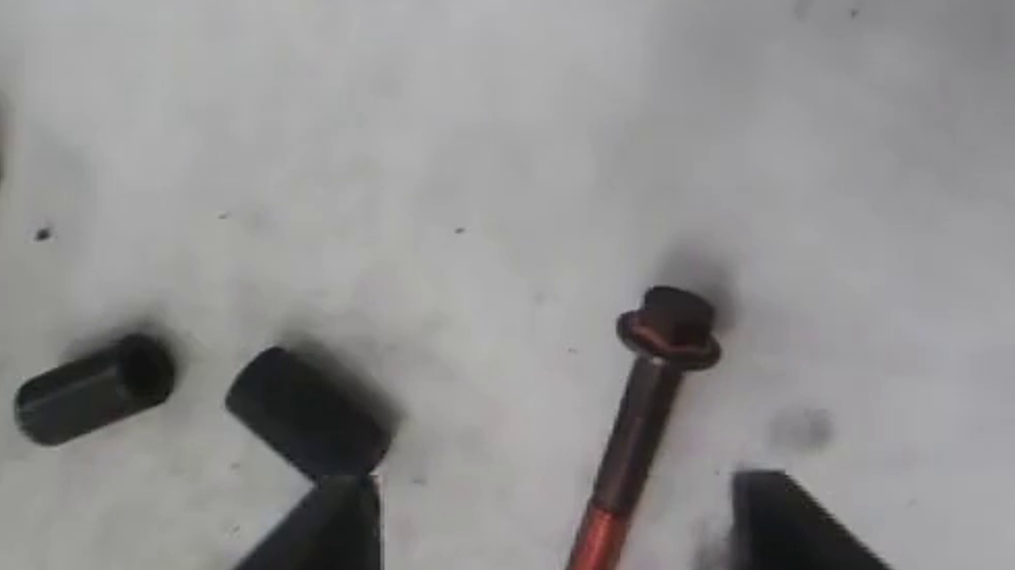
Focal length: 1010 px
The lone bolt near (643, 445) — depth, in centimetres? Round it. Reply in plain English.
The range from the camera to the lone bolt near (643, 445) is 19 centimetres.
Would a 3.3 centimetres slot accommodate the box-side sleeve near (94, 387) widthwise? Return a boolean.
True
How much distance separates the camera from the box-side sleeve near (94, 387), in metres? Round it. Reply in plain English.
Seen from the camera, the box-side sleeve near (94, 387) lies at a depth of 0.22 metres.
